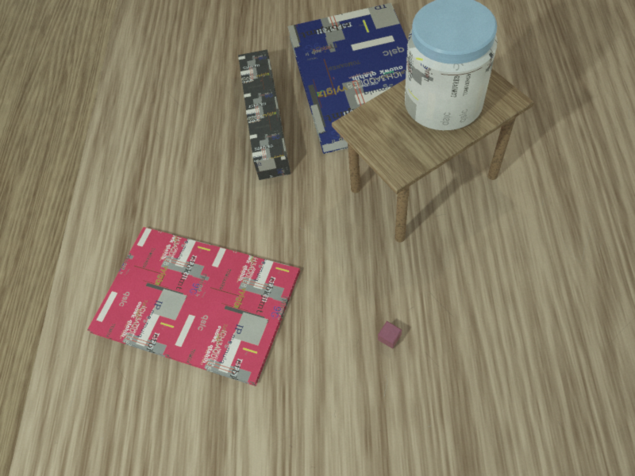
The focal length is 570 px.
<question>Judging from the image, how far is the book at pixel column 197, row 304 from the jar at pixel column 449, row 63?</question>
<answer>approximately 15.1 inches</answer>
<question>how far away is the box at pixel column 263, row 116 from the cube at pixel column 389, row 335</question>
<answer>approximately 13.3 inches</answer>
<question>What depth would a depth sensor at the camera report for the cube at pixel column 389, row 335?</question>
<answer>approximately 24.5 inches</answer>
